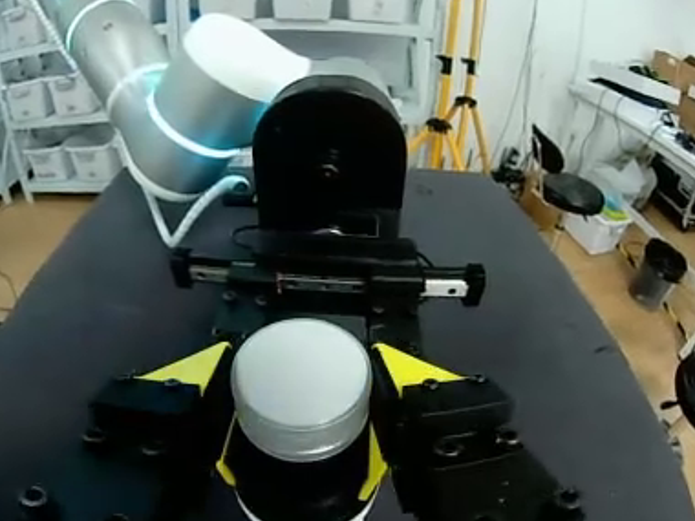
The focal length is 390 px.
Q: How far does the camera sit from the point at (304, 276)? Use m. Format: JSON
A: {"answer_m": 0.17}
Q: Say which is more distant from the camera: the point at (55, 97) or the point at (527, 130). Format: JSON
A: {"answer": "point at (527, 130)"}
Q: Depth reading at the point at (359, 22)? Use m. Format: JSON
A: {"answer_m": 1.40}
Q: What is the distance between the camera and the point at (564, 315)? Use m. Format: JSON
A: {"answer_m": 0.40}
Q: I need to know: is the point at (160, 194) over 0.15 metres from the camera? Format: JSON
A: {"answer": true}
